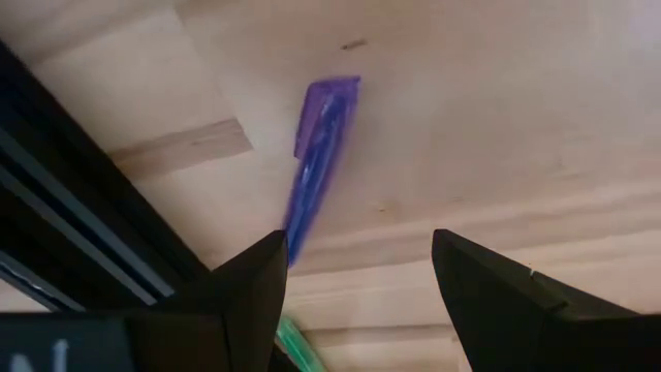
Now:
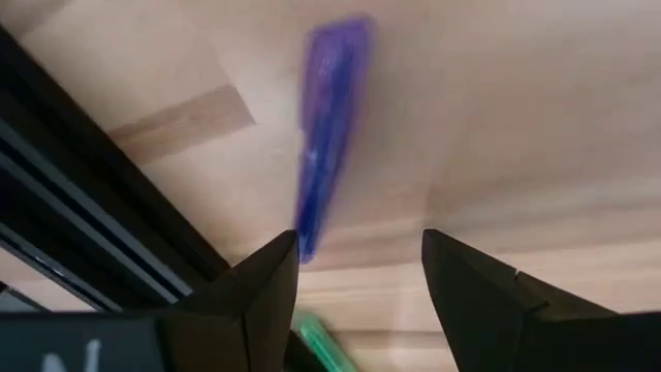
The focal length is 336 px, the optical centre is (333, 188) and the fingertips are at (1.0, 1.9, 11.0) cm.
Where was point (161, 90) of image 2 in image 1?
[167, 118]
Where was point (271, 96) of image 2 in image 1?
[269, 128]
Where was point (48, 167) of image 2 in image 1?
[53, 185]
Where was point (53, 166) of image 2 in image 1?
[59, 184]
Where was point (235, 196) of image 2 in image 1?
[225, 211]
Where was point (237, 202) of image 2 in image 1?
[225, 216]
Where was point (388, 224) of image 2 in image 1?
[363, 234]
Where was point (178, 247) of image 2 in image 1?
[164, 256]
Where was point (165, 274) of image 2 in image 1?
[152, 281]
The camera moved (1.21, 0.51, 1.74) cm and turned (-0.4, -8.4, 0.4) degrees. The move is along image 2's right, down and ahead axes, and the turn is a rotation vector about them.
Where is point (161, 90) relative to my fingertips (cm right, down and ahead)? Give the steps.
Match in image 1: (167, 118)
Lens distortion: small
With the camera's turn undone = (167, 118) rotated by (0.4, 8.4, -0.4) degrees = (224, 121)
Disparity in x = 224 - 161 = 63 px
Pixels from centre = 224 - 333 = -109 px
Depth = (focal length · move right - pixels from centre · move ahead) / disparity = (336 · 1.21 - (-109) · 1.74) / 63 = (406.56 - (-189.66)) / 63 = 596.22 / 63 = 9.5 cm
Right of the camera = (x - centre x) · depth / focal length = (161 - 333) · 9.5 / 336 = -4.9 cm
Down from the camera = (y - centre y) · depth / focal length = (90 - 188) · 9.5 / 336 = -2.8 cm
From the fingertips = (right, down, depth) - fingertips = (-4.9, -2.8, 9.5) - (1.0, 1.9, 11.0) = (-5.9, -4.7, -1.5) cm
Between the fingers? no
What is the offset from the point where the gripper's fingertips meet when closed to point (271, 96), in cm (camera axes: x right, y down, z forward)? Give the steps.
Match in image 1: (269, 128)
Lens distortion: small
With the camera's turn undone = (269, 128) rotated by (0.4, 8.4, -0.4) degrees = (319, 127)
Disparity in x = 319 - 271 = 48 px
Pixels from centre = 319 - 333 = -14 px
Depth = (focal length · move right - pixels from centre · move ahead) / disparity = (336 · 1.21 - (-14) · 1.74) / 48 = (406.56 - (-24.36)) / 48 = 430.92 / 48 = 9.0 cm
Right of the camera = (x - centre x) · depth / focal length = (271 - 333) · 9.0 / 336 = -1.7 cm
Down from the camera = (y - centre y) · depth / focal length = (96 - 188) · 9.0 / 336 = -2.5 cm
From the fingertips = (right, down, depth) - fingertips = (-1.7, -2.5, 9.0) - (1.0, 1.9, 11.0) = (-2.7, -4.4, -2.0) cm
Between the fingers? no
